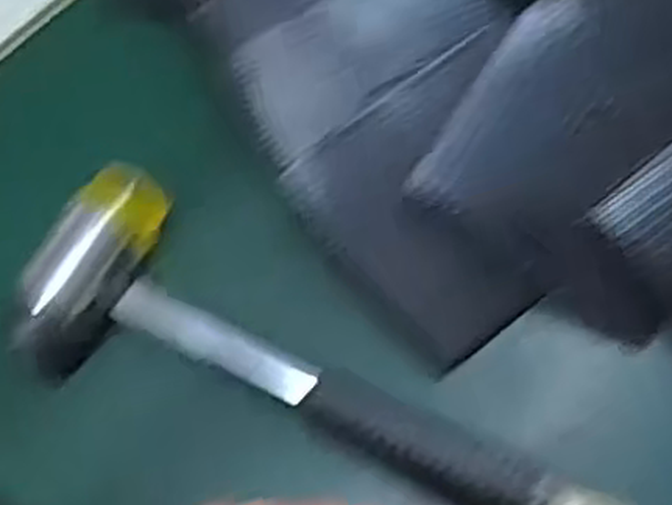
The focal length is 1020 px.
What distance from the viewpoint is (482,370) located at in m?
0.390

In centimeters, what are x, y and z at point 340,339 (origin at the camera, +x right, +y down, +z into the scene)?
(0.2, 3.4, 40.1)

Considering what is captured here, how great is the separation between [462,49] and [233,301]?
141 mm

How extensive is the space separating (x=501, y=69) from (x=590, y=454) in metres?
0.157

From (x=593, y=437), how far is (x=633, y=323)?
0.152 feet

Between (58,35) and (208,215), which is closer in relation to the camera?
(208,215)

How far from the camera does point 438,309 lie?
0.393 m

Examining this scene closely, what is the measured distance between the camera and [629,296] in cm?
38.9

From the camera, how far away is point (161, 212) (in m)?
0.406

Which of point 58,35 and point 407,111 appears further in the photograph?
point 58,35

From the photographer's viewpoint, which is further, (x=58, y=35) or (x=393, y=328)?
(x=58, y=35)

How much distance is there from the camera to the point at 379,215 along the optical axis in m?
0.398

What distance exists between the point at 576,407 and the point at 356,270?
99 mm

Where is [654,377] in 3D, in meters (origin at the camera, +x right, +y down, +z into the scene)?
(0.121, 0.048, 0.385)

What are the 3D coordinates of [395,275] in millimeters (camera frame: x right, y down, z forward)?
(23, 9, 396)

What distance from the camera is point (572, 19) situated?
0.423 m

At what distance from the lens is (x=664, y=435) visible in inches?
14.99

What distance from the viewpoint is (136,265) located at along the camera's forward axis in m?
0.398

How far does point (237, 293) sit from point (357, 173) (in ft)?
0.222

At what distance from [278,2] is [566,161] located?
140mm

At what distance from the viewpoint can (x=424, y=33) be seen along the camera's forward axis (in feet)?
1.411
